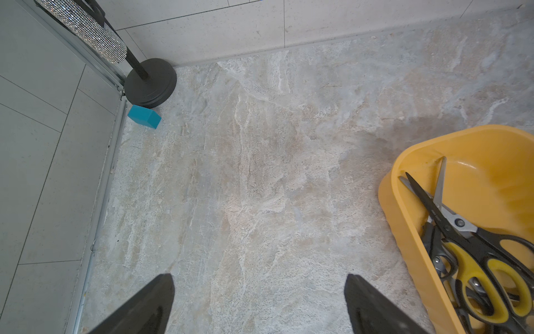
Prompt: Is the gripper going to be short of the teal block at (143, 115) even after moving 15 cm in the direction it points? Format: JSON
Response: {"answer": true}

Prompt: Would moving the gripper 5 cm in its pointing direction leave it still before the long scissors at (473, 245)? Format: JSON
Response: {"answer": true}

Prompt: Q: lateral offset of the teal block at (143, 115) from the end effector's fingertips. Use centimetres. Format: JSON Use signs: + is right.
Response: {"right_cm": -22}

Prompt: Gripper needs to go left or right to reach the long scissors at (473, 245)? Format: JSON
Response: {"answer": "right"}

